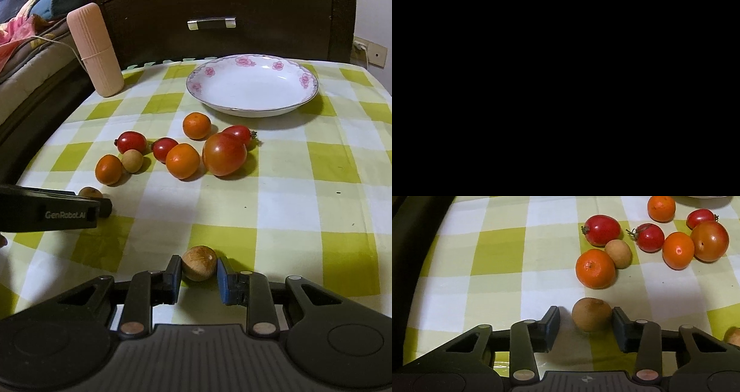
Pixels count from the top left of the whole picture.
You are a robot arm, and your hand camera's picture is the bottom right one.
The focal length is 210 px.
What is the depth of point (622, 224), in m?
0.22
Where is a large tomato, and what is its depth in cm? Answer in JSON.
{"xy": [710, 240], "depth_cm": 17.5}
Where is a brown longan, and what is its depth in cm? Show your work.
Pixel: (592, 314)
Opposite edges: (588, 332), (594, 298)
Span in pixels = √((594 − 588)² + (332 − 298)²) = 35 px
Physical span ≈ 2.6 cm
Distance = focal length × physical span / span in pixels = 210 × 2.6 / 35 = 15.6 cm
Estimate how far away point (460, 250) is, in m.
0.20
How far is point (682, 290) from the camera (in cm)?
18.2
